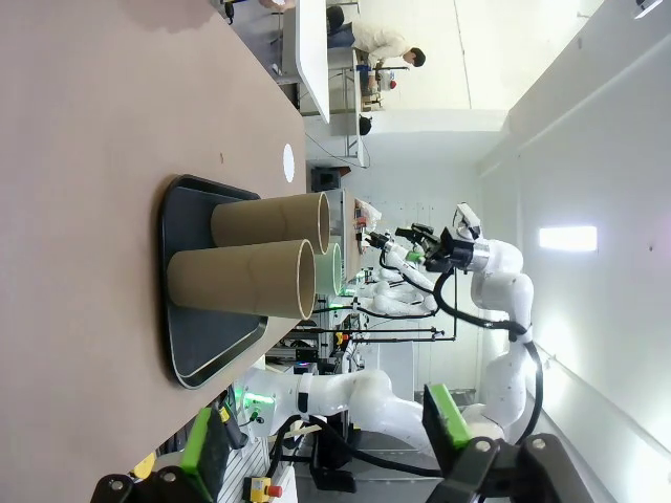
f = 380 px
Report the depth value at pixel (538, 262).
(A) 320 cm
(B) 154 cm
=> (A) 320 cm
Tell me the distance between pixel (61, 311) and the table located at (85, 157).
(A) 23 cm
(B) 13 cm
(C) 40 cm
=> (B) 13 cm
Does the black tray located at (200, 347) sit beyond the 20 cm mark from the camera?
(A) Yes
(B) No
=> (A) Yes
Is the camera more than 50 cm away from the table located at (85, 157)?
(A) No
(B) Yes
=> (A) No
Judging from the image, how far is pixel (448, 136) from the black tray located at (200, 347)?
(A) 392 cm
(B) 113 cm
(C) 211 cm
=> (A) 392 cm
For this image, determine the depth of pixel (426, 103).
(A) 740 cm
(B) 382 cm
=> (B) 382 cm
